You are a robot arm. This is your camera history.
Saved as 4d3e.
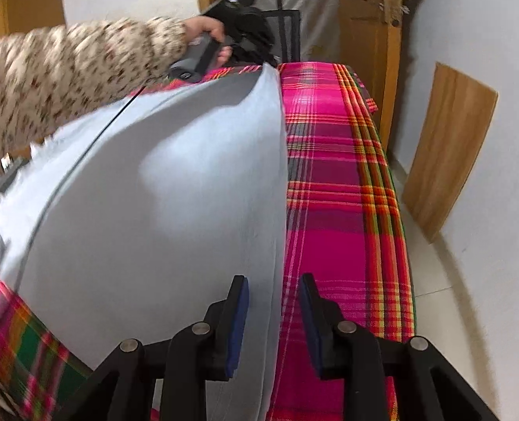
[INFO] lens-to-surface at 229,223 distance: 17.1 centimetres
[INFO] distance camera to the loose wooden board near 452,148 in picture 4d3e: 60.7 centimetres
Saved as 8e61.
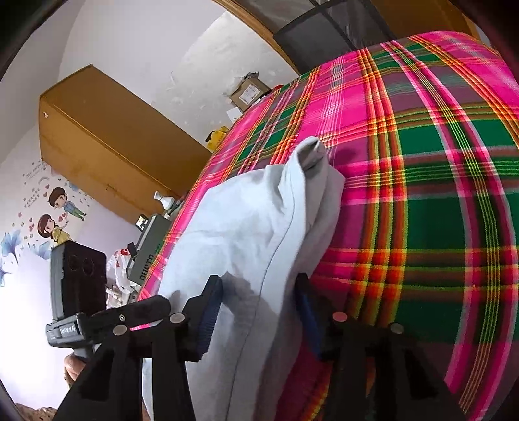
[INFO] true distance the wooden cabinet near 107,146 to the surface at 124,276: 79.2 centimetres
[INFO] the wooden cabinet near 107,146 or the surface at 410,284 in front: The surface at 410,284
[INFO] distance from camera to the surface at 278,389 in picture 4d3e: 9.2 centimetres
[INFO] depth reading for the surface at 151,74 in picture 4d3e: 21.4 centimetres
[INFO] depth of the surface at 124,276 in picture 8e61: 89.1 centimetres
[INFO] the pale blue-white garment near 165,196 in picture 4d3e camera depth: 20.4 centimetres
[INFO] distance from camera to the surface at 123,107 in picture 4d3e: 43.9 centimetres
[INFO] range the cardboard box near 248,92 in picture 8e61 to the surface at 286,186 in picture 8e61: 114.3 centimetres
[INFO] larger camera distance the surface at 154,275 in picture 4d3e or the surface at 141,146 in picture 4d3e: The surface at 141,146 in picture 4d3e
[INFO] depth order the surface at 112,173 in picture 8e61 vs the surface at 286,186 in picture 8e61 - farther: The surface at 112,173 in picture 8e61
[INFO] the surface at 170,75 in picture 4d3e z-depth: 22.4 centimetres
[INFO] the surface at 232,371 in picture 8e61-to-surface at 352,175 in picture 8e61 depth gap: 4.9 centimetres
